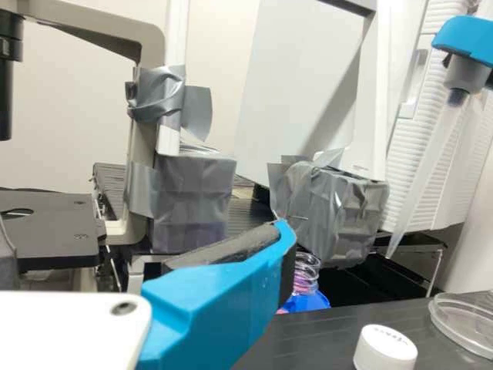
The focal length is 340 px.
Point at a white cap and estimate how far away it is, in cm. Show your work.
Position in the image: (382, 348)
Edge pixels: (357, 347), (415, 347)
Size in pixels = 415 - 357 = 58 px
Real size ≈ 4.0 cm
Depth = focal length · real size / size in pixels = 340 · 4.0 / 58 = 23.4 cm
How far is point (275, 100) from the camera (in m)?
0.641
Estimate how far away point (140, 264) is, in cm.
36.9
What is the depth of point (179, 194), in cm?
36.4
